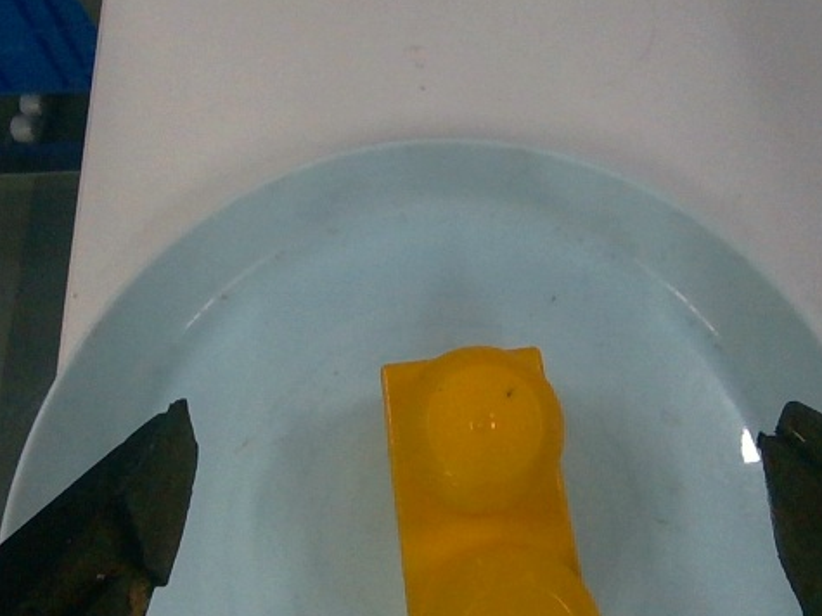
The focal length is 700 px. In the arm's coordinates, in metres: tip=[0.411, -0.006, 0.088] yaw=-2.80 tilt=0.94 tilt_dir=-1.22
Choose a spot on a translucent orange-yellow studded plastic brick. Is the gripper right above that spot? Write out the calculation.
Translucent orange-yellow studded plastic brick: at (492, 526)
Where the gripper would land: (471, 448)
Offset right in the image ~ 0.004 m
Offset up in the image ~ -0.011 m
Image right, in the arm's axes = (cos(yaw), sin(yaw)) = (cos(-2.80), sin(-2.80)) = (-0.942, -0.335)
Image up, in the arm's axes = (-sin(yaw), cos(yaw)) = (0.335, -0.942)
Move = offset right * image right + offset up * image up = 0.004 * (-0.942, -0.335) + (-0.011) * (0.335, -0.942) = (-0.007, 0.009) m
Target = tip + move = (0.411, -0.006) + (-0.007, 0.009) = (0.404, 0.003) m
Length of the move = sqrt((-0.007)**2 + 0.009**2) = 0.011 m
Lined up (within 0.02 m)? 0.011 < 0.02, so yes
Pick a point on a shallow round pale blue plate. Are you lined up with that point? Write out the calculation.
Shallow round pale blue plate: at (263, 353)
Where the gripper would land: (471, 448)
Offset right in the image ~ -0.045 m
Offset up in the image ~ 0.033 m
Image right, in the arm's axes = (cos(yaw), sin(yaw)) = (cos(-2.80), sin(-2.80)) = (-0.942, -0.335)
Image up, in the arm's axes = (-sin(yaw), cos(yaw)) = (0.335, -0.942)
Move = offset right * image right + offset up * image up = -0.045 * (-0.942, -0.335) + 0.033 * (0.335, -0.942) = (0.053, -0.016) m
Target = tip + move = (0.411, -0.006) + (0.053, -0.016) = (0.464, -0.022) m
Length of the move = sqrt(0.053**2 + (-0.016)**2) = 0.055 m
Lined up (within 0.02 m)? 0.055 >= 0.02, so no
